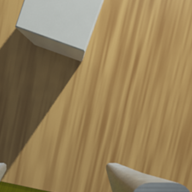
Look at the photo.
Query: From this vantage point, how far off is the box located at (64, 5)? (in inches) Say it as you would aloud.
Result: Five inches.
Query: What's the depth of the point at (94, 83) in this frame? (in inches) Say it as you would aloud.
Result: Eight inches.
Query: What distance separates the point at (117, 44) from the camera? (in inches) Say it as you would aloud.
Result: Eight inches.
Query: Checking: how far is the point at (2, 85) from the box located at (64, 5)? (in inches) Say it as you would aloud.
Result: Four inches.
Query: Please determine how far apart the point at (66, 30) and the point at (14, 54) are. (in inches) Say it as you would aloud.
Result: Three inches.
